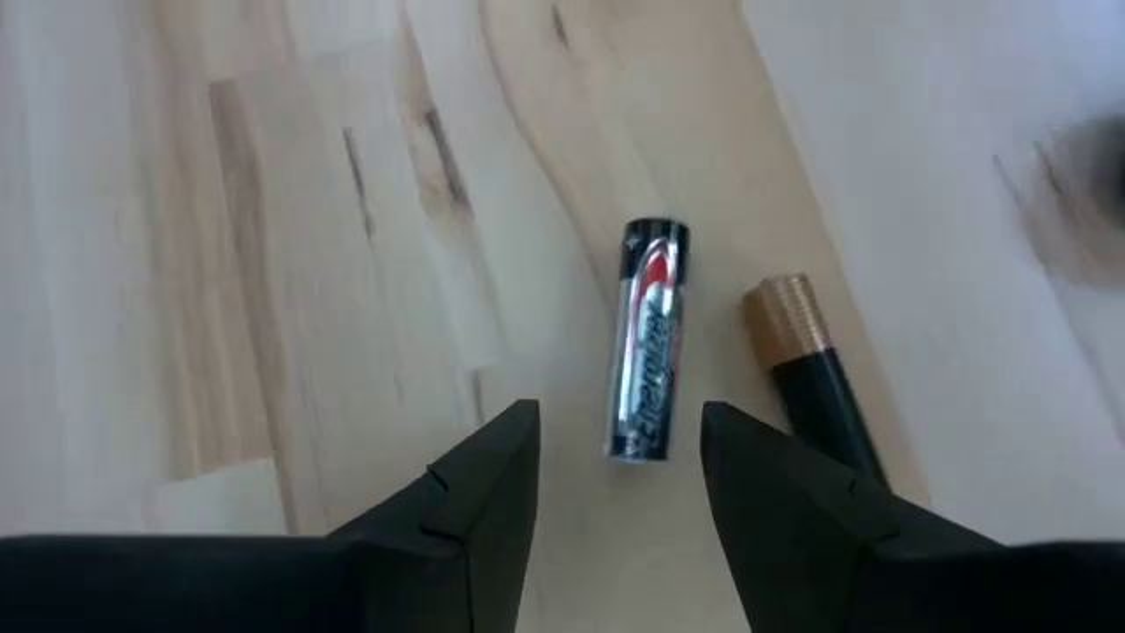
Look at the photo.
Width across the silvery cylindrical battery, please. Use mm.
12 mm
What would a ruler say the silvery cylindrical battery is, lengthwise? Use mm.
49 mm
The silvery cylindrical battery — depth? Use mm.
116 mm
